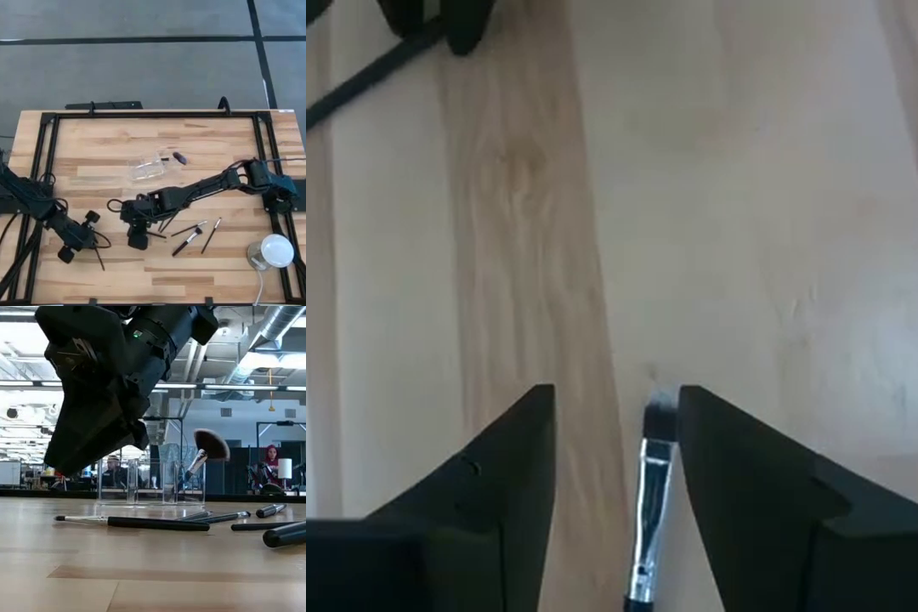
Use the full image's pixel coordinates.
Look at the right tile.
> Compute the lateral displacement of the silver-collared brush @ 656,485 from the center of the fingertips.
right 1.3 cm
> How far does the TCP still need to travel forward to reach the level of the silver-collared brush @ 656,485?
2.1 cm
